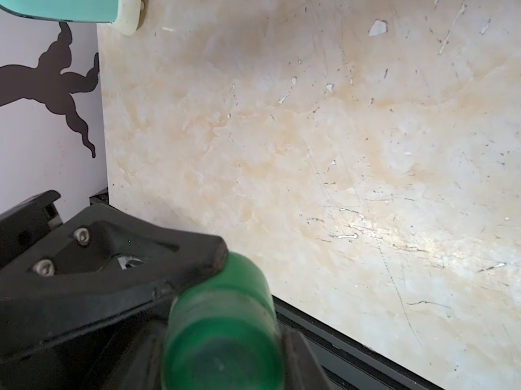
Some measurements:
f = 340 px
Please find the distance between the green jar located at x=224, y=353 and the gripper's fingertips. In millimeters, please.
approximately 11mm
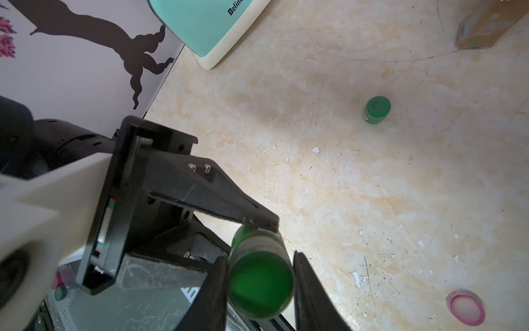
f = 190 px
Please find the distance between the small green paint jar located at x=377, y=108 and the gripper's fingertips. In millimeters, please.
approximately 292mm
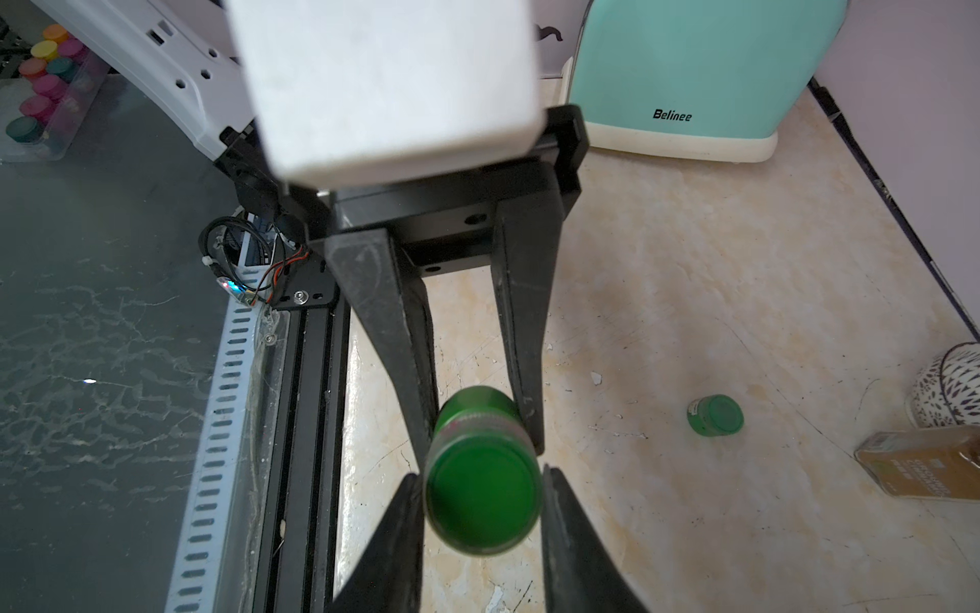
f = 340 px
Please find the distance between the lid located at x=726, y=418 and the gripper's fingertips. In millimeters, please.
approximately 319mm
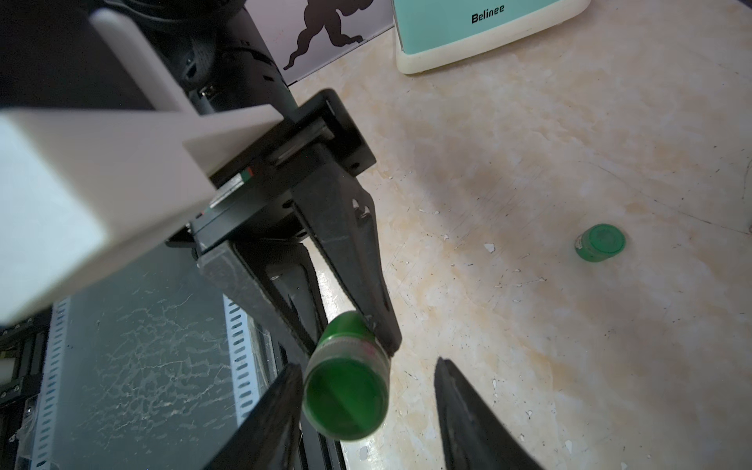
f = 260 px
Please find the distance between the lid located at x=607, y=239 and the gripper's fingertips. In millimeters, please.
approximately 317mm
